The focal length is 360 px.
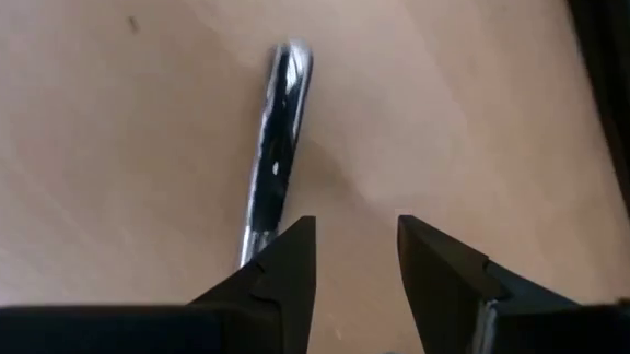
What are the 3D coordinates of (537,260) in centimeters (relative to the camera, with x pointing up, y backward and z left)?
(-4.2, -17.8, -11.3)

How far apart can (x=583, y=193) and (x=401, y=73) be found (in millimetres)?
124

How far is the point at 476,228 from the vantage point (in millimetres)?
154

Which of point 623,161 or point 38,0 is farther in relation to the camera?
point 623,161

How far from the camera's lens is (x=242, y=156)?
0.11 meters

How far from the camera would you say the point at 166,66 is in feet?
0.30

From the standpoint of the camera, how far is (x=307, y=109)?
0.11m

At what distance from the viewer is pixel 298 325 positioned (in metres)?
0.08

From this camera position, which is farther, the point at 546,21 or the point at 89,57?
the point at 546,21

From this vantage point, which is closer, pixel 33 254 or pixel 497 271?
pixel 497 271

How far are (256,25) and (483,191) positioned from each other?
0.364 ft

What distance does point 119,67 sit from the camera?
90 millimetres

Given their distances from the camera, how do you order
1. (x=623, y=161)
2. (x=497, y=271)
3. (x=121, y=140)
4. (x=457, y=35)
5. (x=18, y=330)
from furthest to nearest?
(x=623, y=161) → (x=457, y=35) → (x=121, y=140) → (x=497, y=271) → (x=18, y=330)

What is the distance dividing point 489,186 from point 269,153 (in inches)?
3.77

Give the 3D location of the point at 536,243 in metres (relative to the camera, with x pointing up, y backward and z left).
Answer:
(-0.033, -0.172, -0.109)

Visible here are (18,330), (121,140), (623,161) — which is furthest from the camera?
(623,161)

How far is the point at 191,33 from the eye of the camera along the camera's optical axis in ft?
0.30

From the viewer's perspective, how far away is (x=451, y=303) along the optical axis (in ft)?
0.24

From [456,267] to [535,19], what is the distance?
0.345 feet

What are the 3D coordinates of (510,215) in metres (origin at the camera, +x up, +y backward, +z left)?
(-0.018, -0.158, -0.088)

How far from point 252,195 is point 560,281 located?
0.594 feet

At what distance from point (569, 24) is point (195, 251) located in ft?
0.52

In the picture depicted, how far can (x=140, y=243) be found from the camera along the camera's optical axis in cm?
10.7
